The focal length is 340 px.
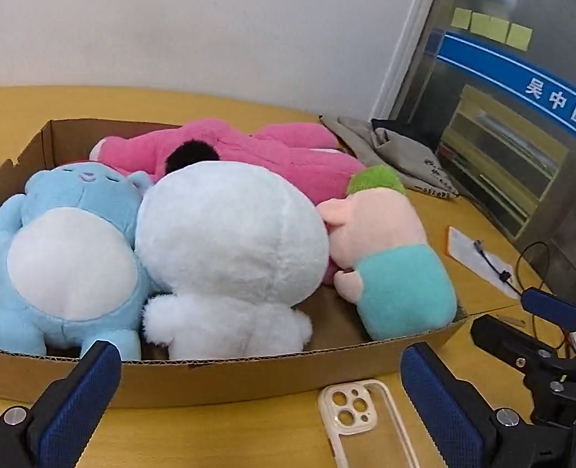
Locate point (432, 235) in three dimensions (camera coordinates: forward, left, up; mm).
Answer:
(609, -278, -1)

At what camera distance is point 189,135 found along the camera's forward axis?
13.90 inches

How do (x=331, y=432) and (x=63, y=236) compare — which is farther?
(x=331, y=432)

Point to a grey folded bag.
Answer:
(398, 151)

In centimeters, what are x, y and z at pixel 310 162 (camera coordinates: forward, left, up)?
(39.0, -2.7, 8.3)

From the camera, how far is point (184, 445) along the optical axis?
206mm

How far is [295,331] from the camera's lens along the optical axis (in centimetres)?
25.7

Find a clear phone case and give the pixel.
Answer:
(376,455)

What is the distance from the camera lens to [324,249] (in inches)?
10.70

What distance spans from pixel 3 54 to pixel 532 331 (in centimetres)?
136.4

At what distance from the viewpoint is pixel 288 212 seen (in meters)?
0.25

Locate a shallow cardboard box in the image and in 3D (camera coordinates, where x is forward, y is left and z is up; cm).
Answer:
[210, 374], at (19.2, 4.7, -8.6)

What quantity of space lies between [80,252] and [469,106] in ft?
3.52

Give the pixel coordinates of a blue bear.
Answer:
(66,250)

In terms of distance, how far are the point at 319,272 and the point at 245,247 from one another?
75 mm

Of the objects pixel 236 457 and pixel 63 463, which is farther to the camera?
pixel 236 457

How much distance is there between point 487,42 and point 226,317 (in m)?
1.08

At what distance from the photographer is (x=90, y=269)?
0.20 metres

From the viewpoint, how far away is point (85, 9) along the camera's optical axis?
608 millimetres

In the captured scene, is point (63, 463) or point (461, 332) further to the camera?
point (461, 332)

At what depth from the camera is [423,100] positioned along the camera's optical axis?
1.07 m
